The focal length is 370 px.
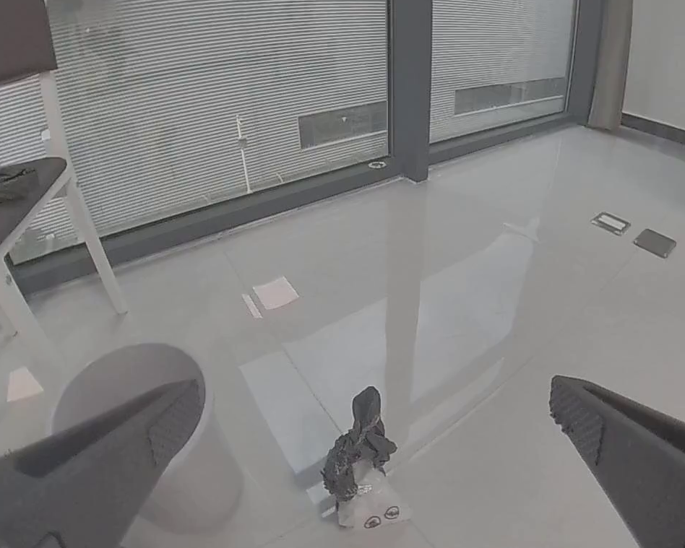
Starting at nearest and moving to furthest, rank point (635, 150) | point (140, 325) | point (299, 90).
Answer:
point (140, 325) < point (299, 90) < point (635, 150)

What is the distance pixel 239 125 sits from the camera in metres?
1.10

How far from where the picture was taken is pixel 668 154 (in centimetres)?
147.3

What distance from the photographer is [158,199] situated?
1.09 m

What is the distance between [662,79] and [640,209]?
127.2 cm

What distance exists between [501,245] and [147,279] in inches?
39.02

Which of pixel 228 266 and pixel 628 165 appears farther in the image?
pixel 628 165

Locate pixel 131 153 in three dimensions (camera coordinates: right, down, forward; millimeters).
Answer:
(-622, -327, 977)

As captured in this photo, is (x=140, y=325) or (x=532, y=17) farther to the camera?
(x=532, y=17)

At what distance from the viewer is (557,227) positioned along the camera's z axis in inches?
40.98

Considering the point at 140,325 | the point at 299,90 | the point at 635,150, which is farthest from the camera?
the point at 635,150

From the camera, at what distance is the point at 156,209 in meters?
1.10

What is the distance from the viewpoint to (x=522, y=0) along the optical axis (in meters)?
1.38

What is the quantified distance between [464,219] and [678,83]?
1813mm

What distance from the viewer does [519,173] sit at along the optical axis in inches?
53.90

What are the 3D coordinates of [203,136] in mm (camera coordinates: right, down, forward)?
(-432, -404, 1061)

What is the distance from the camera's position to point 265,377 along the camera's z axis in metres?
0.73

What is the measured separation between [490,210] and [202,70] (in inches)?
39.36

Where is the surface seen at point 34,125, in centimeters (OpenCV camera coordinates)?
(-83.9, -35.3, 79.2)

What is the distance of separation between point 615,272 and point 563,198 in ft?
1.43

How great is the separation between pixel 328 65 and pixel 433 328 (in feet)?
3.02

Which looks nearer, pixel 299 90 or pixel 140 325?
pixel 140 325

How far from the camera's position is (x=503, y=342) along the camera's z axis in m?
0.73
